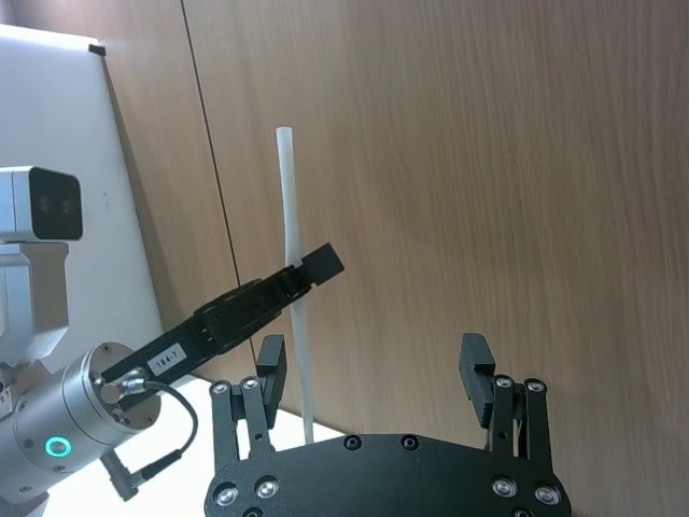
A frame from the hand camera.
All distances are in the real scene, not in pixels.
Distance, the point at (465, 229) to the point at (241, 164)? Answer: 32.2 centimeters.
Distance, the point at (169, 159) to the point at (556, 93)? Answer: 58.8 centimeters.
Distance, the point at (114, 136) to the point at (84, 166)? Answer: 8.1 centimeters.
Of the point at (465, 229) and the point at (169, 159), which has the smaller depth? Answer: The point at (465, 229).
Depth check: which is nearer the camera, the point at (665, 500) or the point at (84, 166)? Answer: The point at (665, 500).
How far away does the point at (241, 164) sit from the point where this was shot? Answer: 54.8 centimeters.
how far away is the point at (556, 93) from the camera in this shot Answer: 27.6 centimeters.
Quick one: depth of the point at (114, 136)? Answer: 79.4 centimeters.
